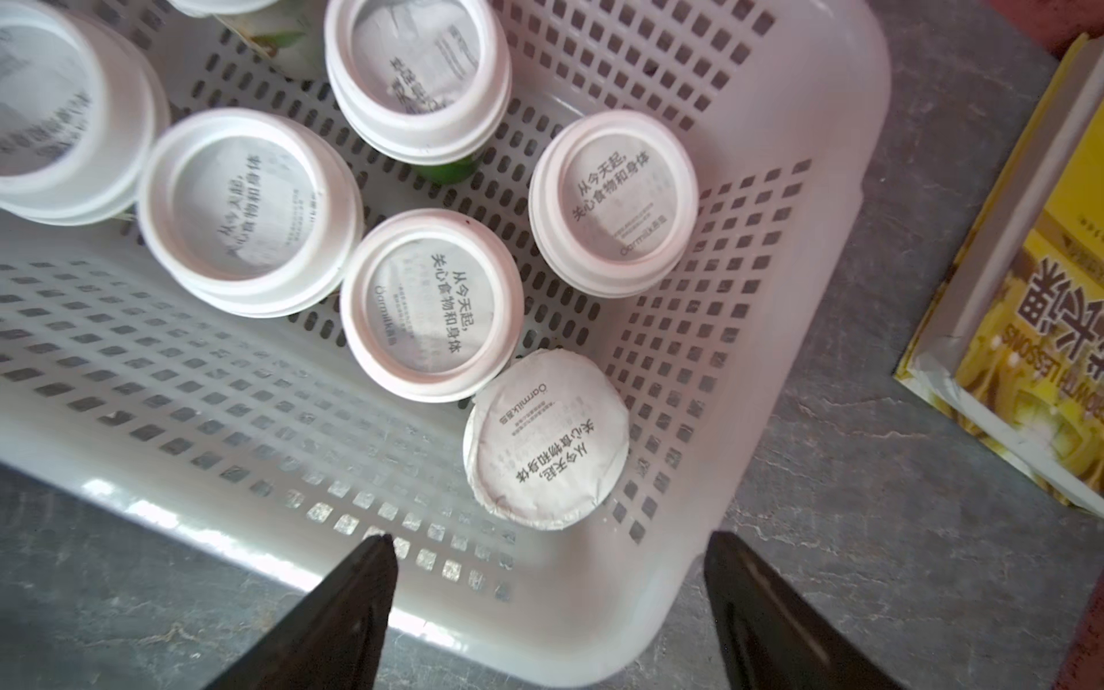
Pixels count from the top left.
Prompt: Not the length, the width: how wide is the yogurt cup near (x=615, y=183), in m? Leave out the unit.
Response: 0.068

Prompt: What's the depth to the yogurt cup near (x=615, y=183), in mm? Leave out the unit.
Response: 167

